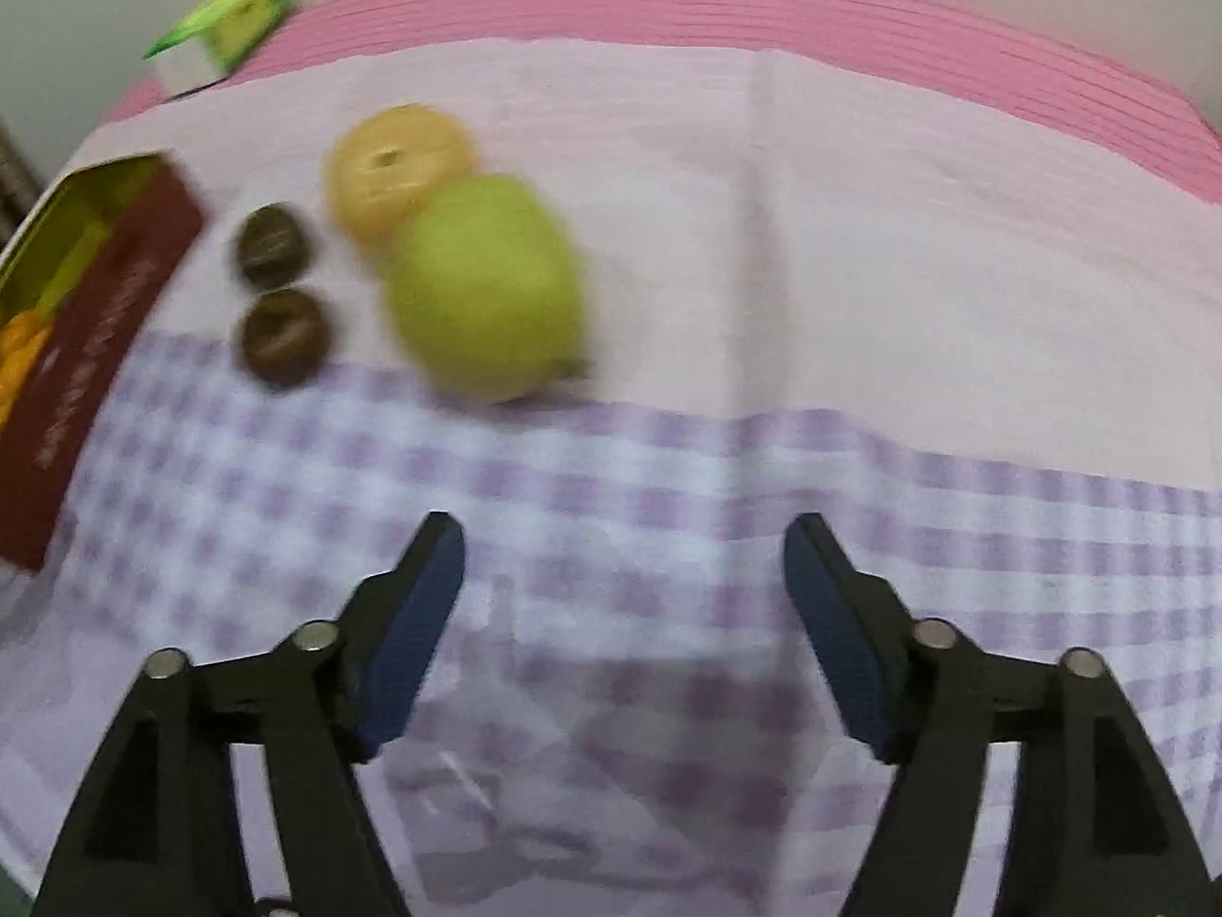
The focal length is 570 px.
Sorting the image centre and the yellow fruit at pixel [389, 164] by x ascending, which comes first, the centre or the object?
the object

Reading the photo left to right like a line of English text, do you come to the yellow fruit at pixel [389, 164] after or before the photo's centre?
before

